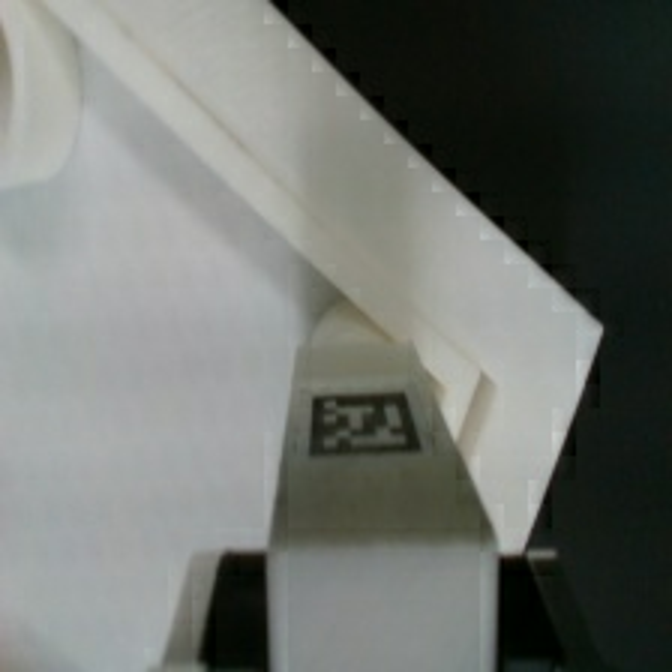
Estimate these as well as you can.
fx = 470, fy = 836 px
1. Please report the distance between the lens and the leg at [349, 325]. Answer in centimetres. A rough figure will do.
14 cm
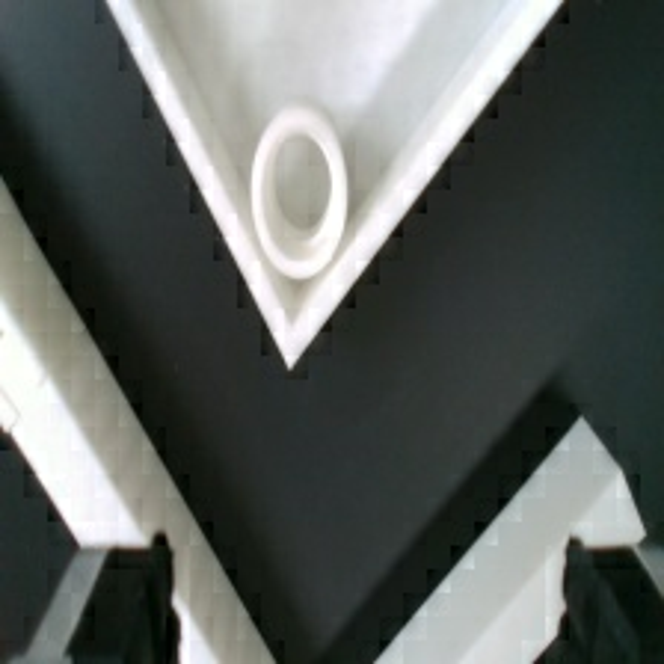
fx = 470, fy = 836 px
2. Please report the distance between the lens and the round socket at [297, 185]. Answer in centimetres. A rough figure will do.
18 cm
